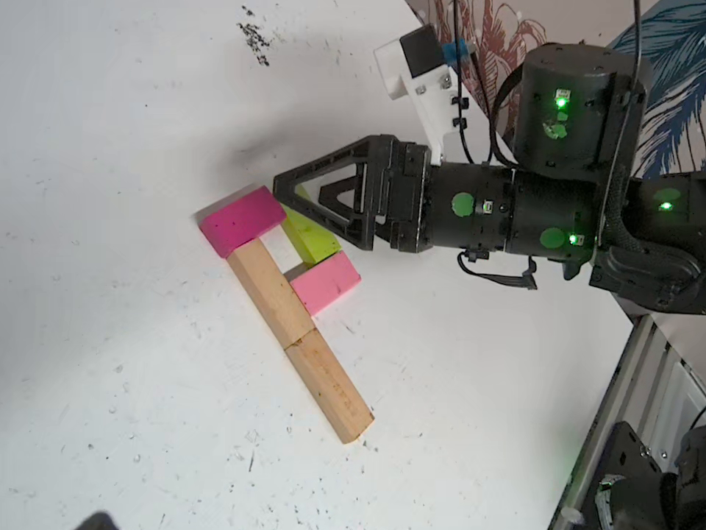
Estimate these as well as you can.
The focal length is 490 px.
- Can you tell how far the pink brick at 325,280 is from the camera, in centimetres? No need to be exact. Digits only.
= 39
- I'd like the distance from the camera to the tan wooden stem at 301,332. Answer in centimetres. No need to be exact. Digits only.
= 35
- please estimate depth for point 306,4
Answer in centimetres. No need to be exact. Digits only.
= 54
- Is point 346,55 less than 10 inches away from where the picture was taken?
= Nope
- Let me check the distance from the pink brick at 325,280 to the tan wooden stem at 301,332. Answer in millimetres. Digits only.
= 48
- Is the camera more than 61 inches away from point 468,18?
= Nope
